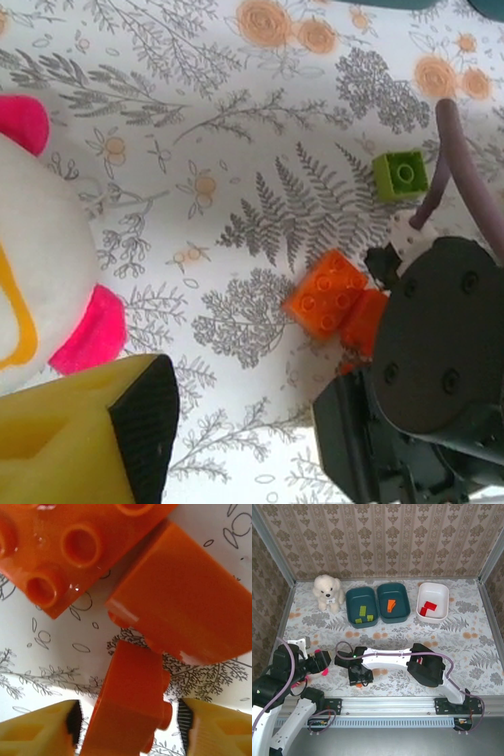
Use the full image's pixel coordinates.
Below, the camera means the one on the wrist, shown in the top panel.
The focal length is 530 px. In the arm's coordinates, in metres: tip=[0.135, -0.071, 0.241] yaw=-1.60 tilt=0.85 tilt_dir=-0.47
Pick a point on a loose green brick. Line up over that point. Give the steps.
Loose green brick: at (398, 174)
Going straight down, the gripper lands at: (161, 355)
Gap right in the image ≈ 0.148 m
Gap up in the image ≈ 0.118 m
Image right, in the arm's axes = (cos(yaw), sin(yaw)) = (cos(-1.60), sin(-1.60)) = (-0.029, -1.000)
Image up, in the arm's axes = (-sin(yaw), cos(yaw)) = (1.000, -0.029)
Move = gap right * image right + gap up * image up = 0.148 * (-0.029, -1.000) + 0.118 * (1.000, -0.029) = (0.114, -0.151) m
New position = tip + move = (0.135, -0.071) + (0.114, -0.151) = (0.249, -0.222) m
Length of the move = sqrt(0.114^2 + (-0.151)^2) = 0.189 m
Lined up before the move (within 0.02 m)? 0.189 >= 0.02, so no
